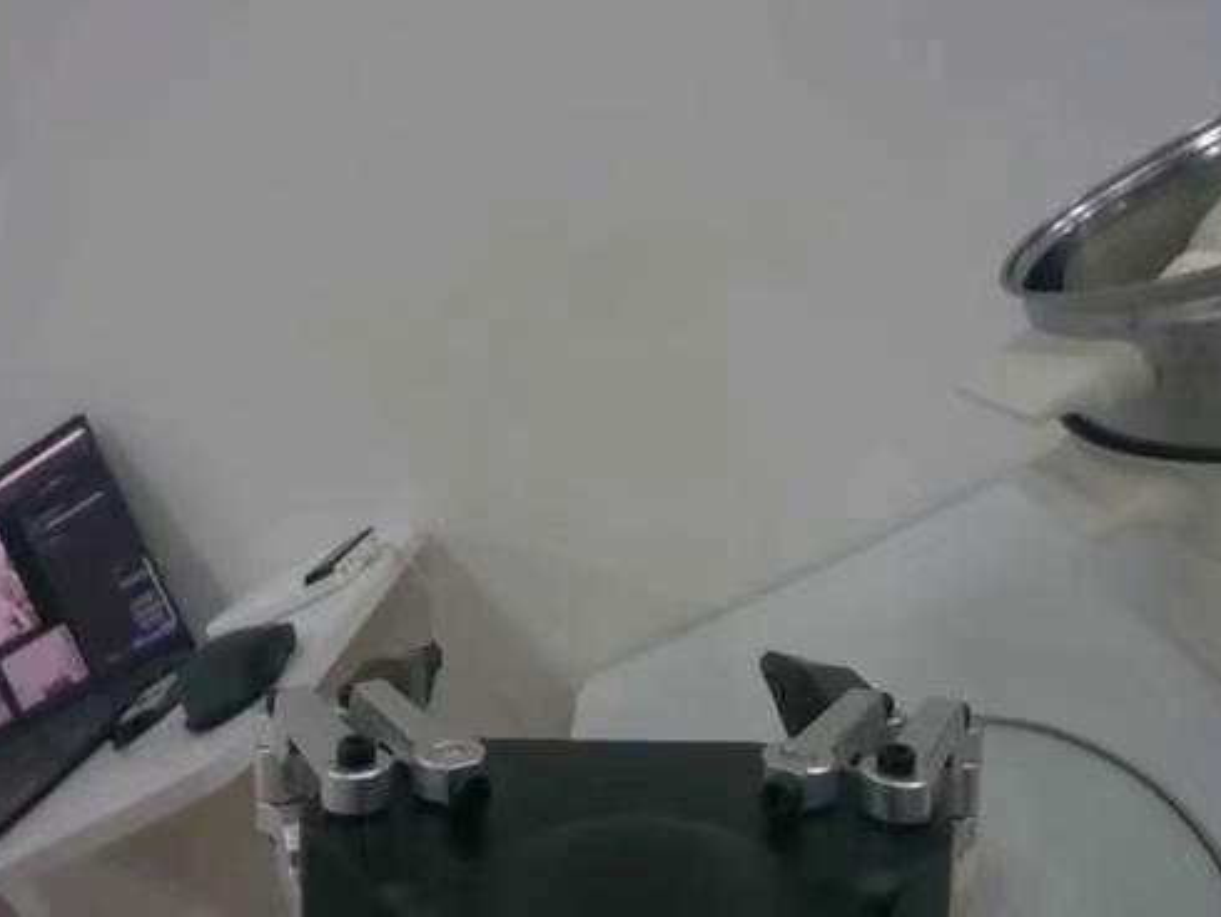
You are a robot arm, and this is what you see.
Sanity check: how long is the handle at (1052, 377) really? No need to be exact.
close to 70 millimeters
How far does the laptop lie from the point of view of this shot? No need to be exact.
I'd estimate 812 millimeters.
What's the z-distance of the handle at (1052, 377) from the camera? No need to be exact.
I'd say 328 millimeters.
